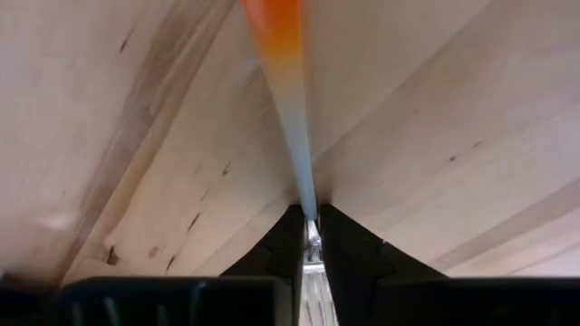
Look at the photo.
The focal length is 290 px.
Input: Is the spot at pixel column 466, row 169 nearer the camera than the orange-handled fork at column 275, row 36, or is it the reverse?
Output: orange-handled fork at column 275, row 36
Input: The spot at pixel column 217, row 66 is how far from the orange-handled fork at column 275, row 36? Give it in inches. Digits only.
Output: 0.6
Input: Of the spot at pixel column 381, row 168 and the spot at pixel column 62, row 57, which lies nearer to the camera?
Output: spot at pixel column 62, row 57
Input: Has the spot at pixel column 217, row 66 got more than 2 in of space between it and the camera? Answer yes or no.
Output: yes
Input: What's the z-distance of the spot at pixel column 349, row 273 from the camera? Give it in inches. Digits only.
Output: 3.0
